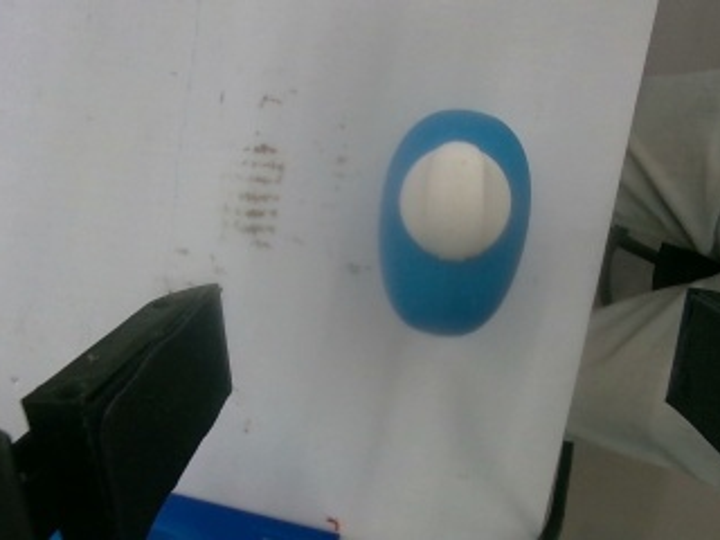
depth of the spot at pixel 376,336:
33.9cm
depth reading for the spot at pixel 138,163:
36.1cm
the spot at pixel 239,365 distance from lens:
35.9cm
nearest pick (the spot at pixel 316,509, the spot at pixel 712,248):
The spot at pixel 316,509
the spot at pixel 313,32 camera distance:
33.1cm
